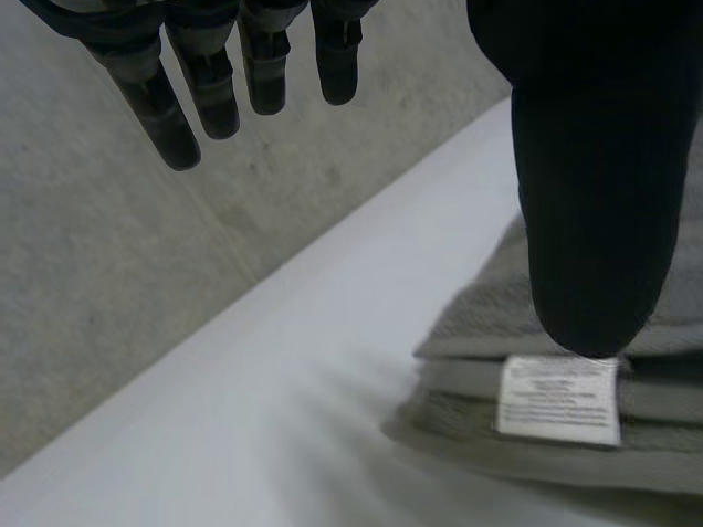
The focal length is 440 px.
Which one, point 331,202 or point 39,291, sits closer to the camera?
point 39,291

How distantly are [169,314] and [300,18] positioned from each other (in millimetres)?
508

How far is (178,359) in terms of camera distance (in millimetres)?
579

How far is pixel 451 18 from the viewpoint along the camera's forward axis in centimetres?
84.3

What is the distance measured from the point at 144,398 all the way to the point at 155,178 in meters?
0.296

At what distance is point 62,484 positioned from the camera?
0.472 m

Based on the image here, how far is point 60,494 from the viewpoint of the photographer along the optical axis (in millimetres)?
459

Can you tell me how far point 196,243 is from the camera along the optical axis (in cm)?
63.6

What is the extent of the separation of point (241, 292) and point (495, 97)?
0.658 m

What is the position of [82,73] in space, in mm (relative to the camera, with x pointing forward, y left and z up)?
(560, 349, 247)

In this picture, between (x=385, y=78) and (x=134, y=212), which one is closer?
(x=134, y=212)

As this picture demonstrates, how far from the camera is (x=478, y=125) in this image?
0.829 metres

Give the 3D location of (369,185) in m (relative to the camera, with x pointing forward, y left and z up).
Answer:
(0.771, -0.032, 0.139)

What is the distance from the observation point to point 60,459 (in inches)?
20.27

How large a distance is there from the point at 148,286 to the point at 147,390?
0.144 metres

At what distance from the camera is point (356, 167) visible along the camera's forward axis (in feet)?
2.484

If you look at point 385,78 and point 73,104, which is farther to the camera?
point 385,78

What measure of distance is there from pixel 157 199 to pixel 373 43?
45.8 centimetres

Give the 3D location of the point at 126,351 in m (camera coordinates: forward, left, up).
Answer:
(0.597, 0.312, -0.123)

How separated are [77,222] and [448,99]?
2.204ft

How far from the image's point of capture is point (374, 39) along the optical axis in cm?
76.4
